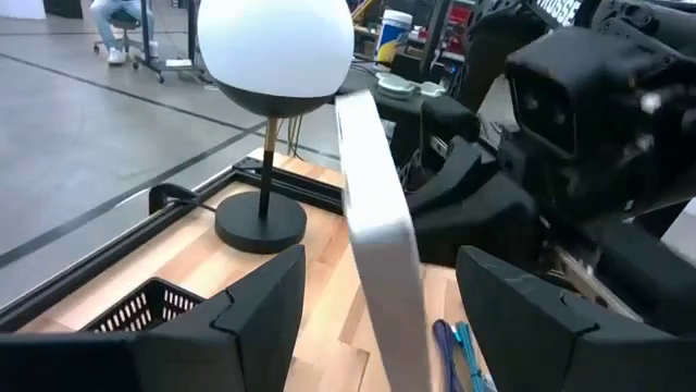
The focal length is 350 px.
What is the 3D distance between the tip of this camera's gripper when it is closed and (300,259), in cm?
2.7

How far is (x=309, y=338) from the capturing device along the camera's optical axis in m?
0.437

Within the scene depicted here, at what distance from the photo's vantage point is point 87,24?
186.79 inches

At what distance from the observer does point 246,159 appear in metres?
0.802

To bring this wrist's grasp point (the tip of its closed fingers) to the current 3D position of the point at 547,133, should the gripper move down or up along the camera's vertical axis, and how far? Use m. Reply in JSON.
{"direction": "up", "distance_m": 0.051}

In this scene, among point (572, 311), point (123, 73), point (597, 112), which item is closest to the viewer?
point (572, 311)

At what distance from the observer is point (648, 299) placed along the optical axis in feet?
0.374

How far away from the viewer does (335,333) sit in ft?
1.481

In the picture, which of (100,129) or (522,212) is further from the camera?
(100,129)

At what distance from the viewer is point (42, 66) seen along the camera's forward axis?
339.1cm

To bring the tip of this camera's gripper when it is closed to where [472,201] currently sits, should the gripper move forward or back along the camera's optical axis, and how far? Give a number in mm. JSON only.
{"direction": "forward", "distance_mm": 63}

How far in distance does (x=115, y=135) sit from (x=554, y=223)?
3099 mm

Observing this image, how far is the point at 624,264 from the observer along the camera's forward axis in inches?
4.73

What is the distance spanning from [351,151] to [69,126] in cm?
326.2

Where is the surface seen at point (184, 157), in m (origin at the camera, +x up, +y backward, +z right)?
(0.308, -2.534, -1.205)

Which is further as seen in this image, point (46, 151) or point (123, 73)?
point (123, 73)

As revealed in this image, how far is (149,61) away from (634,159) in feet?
15.047

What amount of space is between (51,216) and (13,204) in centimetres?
20.6

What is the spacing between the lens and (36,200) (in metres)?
1.797

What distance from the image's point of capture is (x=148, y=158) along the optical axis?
242.4cm

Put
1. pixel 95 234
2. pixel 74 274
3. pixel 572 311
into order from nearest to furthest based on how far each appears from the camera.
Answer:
pixel 572 311 → pixel 74 274 → pixel 95 234

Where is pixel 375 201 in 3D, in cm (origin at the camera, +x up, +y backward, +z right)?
(-0.1, -9.6, 0.7)

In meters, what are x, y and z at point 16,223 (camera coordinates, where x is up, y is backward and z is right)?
(-0.111, -1.636, -1.569)

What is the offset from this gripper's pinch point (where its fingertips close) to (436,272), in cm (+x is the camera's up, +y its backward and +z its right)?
(-10.6, -49.8, 13.8)

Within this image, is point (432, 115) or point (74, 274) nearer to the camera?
point (432, 115)

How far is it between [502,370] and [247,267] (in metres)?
0.486

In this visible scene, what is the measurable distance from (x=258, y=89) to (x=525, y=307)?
53.0 centimetres
